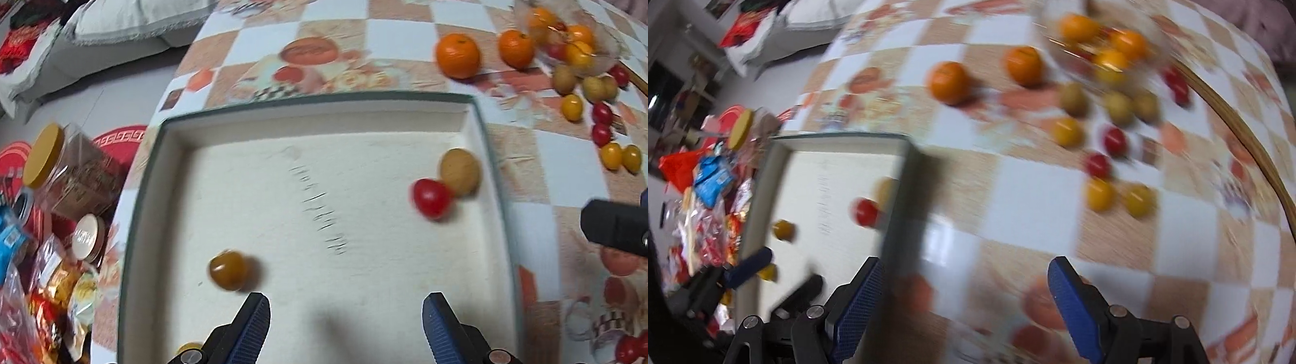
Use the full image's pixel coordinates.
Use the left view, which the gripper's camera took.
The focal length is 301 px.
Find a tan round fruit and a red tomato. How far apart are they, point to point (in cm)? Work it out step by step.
Tan round fruit: at (460, 172), depth ≈ 15.7 cm
Red tomato: at (431, 199), depth ≈ 15.5 cm
Difference across the image ≈ 2.3 cm
Depth difference = 15.7 - 15.5 = 0.2 cm
Distance = sqrt(difference across the image^2 + depth difference^2) = sqrt(2.3^2 + 0.2^2) = 2.3 cm
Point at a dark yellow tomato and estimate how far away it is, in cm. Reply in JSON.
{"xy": [228, 270], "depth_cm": 14.7}
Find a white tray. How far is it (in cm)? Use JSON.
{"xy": [482, 121], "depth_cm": 15.7}
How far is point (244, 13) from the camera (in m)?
0.27
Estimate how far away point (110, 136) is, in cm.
49.0
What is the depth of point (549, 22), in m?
0.20
